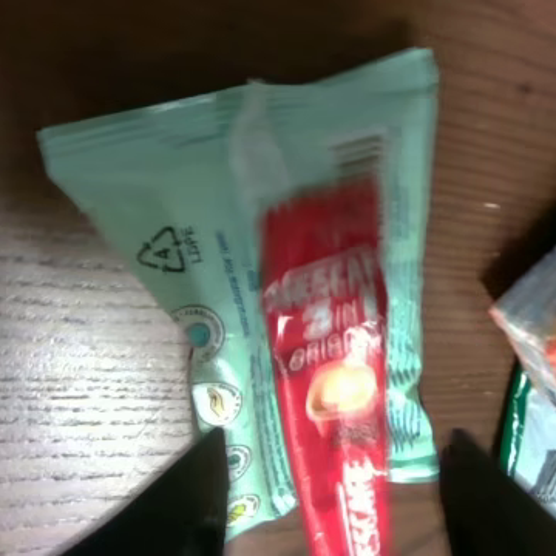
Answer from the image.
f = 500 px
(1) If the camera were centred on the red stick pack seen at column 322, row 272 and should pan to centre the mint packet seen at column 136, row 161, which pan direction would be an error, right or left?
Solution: right
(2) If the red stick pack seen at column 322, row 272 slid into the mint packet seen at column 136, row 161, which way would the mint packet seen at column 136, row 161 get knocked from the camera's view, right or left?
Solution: left
